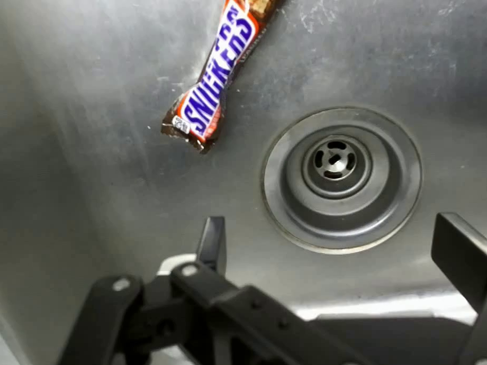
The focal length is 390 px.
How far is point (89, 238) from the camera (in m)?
0.284
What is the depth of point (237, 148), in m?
0.278
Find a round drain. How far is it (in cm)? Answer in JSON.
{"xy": [341, 175], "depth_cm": 31.6}
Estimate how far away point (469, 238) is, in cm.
13.1
